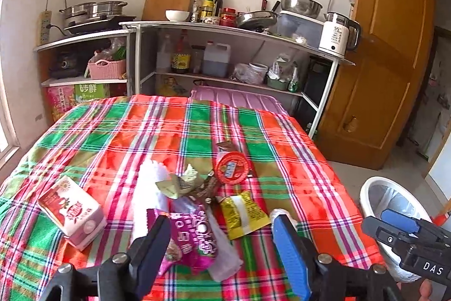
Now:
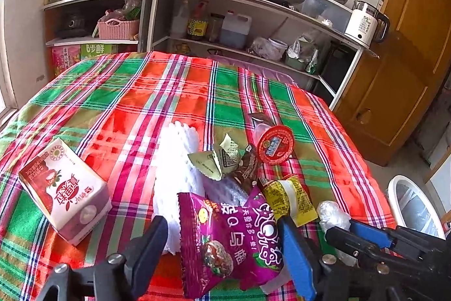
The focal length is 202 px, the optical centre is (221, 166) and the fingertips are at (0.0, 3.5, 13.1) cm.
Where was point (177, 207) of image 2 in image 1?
[146, 218]
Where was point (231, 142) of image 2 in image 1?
[192, 170]
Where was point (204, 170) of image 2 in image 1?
[167, 193]
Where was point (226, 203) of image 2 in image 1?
[176, 212]
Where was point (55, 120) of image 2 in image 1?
[59, 160]
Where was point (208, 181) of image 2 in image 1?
[171, 200]
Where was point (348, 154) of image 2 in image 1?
[313, 166]
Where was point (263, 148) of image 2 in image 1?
[221, 172]
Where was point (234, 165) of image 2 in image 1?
[190, 187]
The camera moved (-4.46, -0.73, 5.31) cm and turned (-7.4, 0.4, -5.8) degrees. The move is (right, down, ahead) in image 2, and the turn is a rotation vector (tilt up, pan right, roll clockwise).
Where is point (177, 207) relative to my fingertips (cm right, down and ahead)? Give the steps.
In image 1: (146, 218)
Lens distortion: too large to triangulate
Depth ≈ 12.1 cm
Right of the camera ≈ -2.7 cm
Down from the camera ≈ 2.6 cm
Offset = (right, down, depth) − fingertips = (-2.7, 2.6, 12.1) − (0.0, 3.5, 13.1) = (-2.7, -0.9, -1.0) cm
Between the fingers? maybe
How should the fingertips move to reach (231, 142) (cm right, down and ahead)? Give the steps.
In image 1: (192, 170)
Lens distortion: small
With the camera's turn undone = (192, 170) rotated by (7.4, -0.4, 5.8) degrees = (191, 141)
Shift in x = 191 − 231 = -40 px
Pixels from centre = 191 − 221 = -30 px
Depth = (focal length × move right − pixels from centre × move ahead) ÷ shift = (202 × (-4.46) − (-30) × 5.31) ÷ (-40) = (-900.92 − (-159.3)) ÷ (-40) = -741.62 ÷ (-40) = 18.5 cm
Right of the camera = (x − centre x) × depth ÷ focal length = (231 − 221) × 18.5 ÷ 202 = 0.9 cm
Down from the camera = (y − centre y) × depth ÷ focal length = (142 − 166) × 18.5 ÷ 202 = -2.2 cm
Offset = (right, down, depth) − fingertips = (0.9, -2.2, 18.5) − (0.0, 3.5, 13.1) = (0.9, -5.7, 5.4) cm
Between the fingers? no
